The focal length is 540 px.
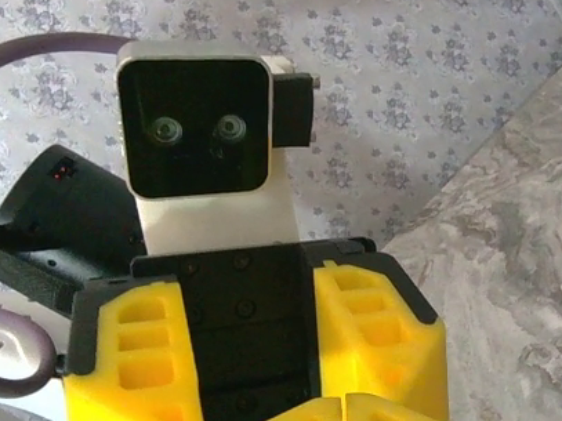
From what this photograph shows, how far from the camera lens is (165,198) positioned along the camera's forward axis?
16.0 centimetres

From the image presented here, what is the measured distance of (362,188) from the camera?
751mm

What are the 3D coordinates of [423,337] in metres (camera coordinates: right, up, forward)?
(0.033, -0.029, 0.121)

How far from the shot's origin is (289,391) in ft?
0.525

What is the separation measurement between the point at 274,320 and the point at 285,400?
0.024m

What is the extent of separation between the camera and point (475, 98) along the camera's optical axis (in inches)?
29.10

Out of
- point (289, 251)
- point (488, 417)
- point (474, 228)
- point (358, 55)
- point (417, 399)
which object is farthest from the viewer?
point (358, 55)

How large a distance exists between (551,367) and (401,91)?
16.94 inches

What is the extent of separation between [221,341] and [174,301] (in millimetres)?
32

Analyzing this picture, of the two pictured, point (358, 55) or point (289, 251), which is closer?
point (289, 251)

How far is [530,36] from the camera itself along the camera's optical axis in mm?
723

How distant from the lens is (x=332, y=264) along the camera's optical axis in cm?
15.9

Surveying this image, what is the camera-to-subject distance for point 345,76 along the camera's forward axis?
0.705 metres

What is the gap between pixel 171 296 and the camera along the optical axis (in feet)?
0.458

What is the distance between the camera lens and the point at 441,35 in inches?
27.88

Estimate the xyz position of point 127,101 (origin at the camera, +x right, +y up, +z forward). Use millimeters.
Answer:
(-39, 28, 145)

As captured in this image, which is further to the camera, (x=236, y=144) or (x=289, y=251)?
(x=289, y=251)

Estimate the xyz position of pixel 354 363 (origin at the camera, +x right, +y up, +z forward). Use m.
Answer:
(0.016, -0.034, 0.117)

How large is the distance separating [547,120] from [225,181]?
1.940ft

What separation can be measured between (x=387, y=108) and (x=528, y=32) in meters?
0.228

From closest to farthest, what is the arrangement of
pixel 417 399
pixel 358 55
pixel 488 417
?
1. pixel 417 399
2. pixel 488 417
3. pixel 358 55

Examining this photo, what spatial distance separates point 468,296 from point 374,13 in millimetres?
382

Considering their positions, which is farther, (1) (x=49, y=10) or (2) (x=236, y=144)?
(1) (x=49, y=10)
